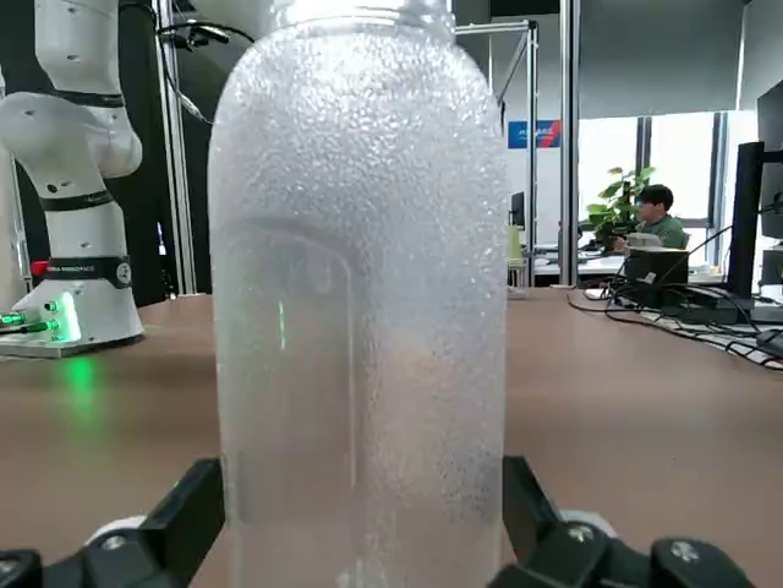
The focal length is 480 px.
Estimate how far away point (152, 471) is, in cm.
35.9
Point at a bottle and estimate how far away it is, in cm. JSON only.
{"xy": [357, 196], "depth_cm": 10.9}
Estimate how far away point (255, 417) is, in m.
0.121
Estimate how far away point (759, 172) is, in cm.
88.0
